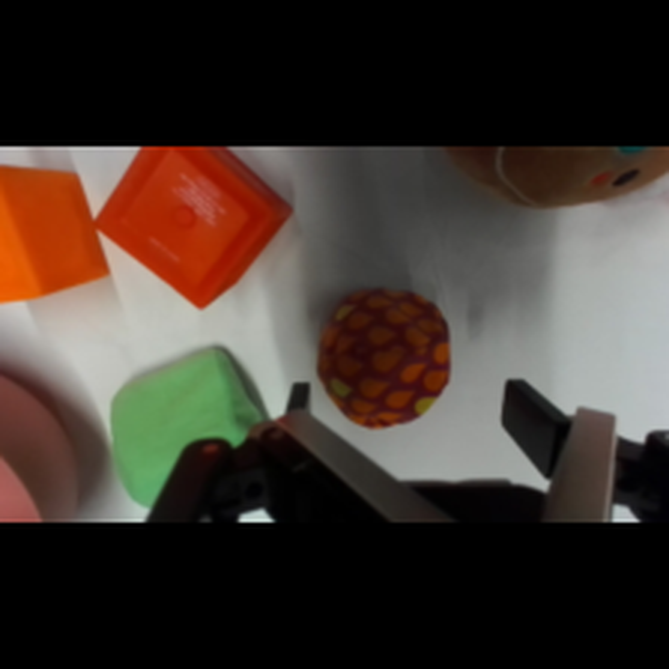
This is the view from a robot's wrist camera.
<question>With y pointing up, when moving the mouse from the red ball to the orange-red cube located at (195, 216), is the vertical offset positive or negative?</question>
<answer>positive</answer>
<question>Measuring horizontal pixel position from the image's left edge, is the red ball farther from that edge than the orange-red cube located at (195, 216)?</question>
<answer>yes</answer>
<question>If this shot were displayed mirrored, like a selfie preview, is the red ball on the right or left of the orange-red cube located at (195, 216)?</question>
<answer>left</answer>
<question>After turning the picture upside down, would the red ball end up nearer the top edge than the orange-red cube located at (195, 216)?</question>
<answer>yes</answer>
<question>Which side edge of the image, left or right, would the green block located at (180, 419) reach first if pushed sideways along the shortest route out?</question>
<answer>left</answer>
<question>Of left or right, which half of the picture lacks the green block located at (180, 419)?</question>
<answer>right</answer>
